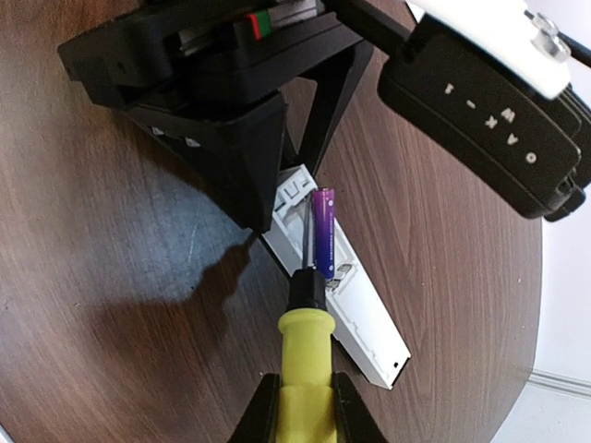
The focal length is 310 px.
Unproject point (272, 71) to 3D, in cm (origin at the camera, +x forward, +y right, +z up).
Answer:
(6.7, -0.6, 3.4)

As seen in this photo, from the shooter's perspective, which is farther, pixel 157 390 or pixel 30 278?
pixel 157 390

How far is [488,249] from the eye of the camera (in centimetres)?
30.6

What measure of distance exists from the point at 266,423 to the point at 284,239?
3.34 inches

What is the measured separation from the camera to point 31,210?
9.5cm

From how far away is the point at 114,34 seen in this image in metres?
0.042

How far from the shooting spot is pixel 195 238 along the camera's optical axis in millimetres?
136

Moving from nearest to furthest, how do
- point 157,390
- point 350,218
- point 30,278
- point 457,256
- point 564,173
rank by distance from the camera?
point 564,173 → point 30,278 → point 157,390 → point 350,218 → point 457,256

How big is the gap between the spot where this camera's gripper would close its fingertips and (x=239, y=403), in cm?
8.0

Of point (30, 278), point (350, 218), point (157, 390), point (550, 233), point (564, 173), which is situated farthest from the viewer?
point (550, 233)

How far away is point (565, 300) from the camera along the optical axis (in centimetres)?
46.7

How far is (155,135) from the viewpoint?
10.1 cm

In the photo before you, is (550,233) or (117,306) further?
(550,233)

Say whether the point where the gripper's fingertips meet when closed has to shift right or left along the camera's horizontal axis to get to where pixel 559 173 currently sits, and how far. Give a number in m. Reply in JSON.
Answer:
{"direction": "right", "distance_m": 0.046}

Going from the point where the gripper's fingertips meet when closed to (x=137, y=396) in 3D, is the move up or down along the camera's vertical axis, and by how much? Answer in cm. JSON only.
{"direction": "down", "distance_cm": 2.9}

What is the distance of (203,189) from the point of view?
138 mm

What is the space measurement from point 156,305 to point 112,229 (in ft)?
0.126

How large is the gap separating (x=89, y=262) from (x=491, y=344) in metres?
0.433

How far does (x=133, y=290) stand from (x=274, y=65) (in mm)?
108

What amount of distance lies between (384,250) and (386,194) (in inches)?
1.49

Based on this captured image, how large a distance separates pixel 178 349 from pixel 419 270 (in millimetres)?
180

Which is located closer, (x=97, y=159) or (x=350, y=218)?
(x=97, y=159)

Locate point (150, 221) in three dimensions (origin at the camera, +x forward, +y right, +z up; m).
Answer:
(0.125, -0.064, -0.001)

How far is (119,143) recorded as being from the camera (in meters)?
0.116

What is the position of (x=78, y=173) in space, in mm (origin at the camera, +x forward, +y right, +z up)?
(107, -91, 19)

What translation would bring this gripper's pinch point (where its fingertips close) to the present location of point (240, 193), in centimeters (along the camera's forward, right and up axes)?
(2.0, -2.3, 6.4)

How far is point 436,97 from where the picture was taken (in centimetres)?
5.2
